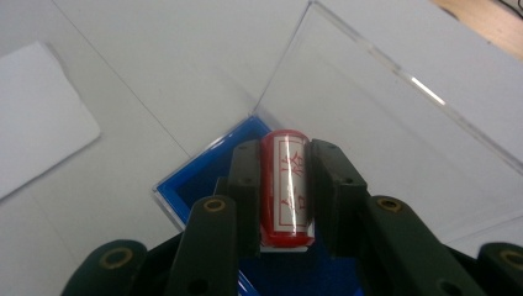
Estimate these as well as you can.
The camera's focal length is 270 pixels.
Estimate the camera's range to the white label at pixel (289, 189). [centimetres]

Around 8.9 cm

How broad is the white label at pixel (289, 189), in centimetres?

Around 1.0 cm

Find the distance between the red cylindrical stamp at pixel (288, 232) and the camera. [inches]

Around 3.3 in

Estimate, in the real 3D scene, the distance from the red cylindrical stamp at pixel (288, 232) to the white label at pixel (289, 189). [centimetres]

Around 1.4 cm

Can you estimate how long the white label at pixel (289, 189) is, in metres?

Around 0.033 m

